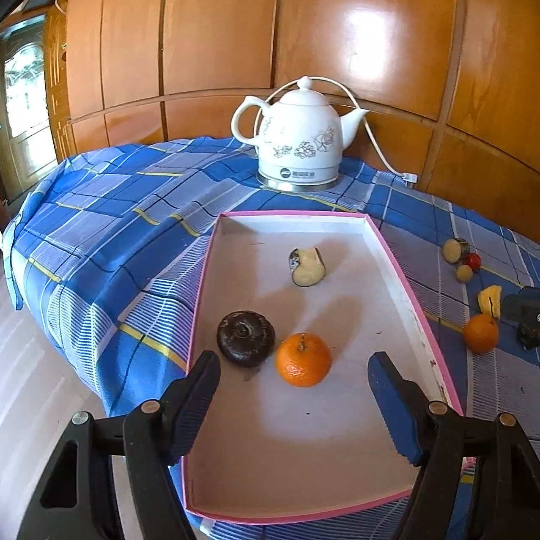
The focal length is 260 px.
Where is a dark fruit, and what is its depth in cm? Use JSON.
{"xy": [247, 336], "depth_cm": 18.8}
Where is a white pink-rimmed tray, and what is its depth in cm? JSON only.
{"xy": [277, 453], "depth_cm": 14.9}
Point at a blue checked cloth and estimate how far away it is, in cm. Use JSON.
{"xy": [105, 247], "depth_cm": 27.6}
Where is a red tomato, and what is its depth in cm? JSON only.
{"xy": [472, 260], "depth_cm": 30.6}
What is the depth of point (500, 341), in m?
0.230
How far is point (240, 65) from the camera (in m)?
0.457
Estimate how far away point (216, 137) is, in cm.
62.7
